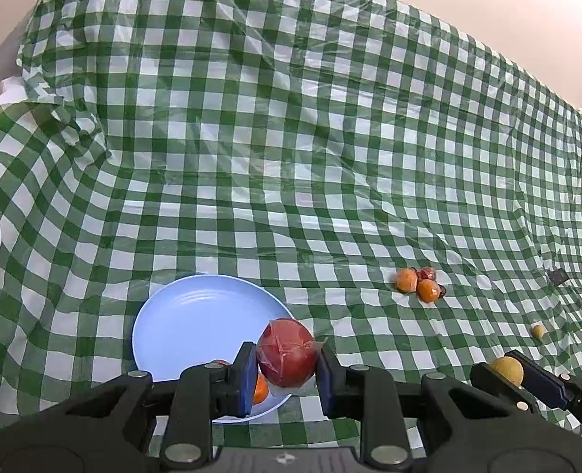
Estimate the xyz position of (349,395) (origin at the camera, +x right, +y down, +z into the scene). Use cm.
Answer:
(1.7, 4.6, 9.4)

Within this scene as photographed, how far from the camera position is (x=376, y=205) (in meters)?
0.703

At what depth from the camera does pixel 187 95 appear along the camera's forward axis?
58.2cm

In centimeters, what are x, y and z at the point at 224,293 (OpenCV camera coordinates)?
(-8.7, 7.4, 45.1)

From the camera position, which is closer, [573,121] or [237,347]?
[237,347]

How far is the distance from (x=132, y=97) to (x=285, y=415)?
558 mm

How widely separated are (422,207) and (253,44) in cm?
49.0

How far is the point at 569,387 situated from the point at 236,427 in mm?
312

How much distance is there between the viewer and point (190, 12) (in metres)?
0.521

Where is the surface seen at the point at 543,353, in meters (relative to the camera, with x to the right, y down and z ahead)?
(0.502, 0.220, 0.532)

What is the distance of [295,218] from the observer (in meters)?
0.628

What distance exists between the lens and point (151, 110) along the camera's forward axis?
563mm

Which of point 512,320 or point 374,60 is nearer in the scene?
point 512,320

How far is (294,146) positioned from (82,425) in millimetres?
649

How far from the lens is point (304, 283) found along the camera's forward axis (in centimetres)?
51.9

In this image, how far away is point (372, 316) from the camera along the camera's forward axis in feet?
1.636

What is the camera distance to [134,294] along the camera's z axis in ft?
1.353

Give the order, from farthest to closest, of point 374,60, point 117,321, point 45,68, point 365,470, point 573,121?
point 573,121 > point 374,60 > point 45,68 > point 117,321 > point 365,470

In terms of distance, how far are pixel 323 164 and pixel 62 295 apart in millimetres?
521

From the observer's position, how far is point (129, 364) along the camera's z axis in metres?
0.338

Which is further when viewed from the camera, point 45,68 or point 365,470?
point 45,68

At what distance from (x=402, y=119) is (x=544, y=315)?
538 mm

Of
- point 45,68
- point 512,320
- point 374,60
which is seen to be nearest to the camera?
point 45,68
